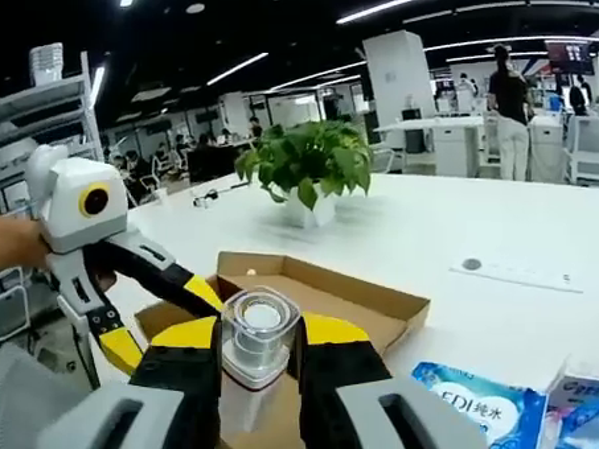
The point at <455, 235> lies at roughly 22.6 inches from the camera.
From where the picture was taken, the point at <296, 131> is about 25.2 inches away.
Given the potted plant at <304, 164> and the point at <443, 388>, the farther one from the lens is the potted plant at <304, 164>.
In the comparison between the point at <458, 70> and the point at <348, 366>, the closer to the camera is the point at <348, 366>.
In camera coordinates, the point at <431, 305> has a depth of 15.8 inches.
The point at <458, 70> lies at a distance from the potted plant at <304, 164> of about 256.4 inches.
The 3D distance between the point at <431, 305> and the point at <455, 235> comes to 9.8 inches.
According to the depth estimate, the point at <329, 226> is 30.4 inches from the camera.
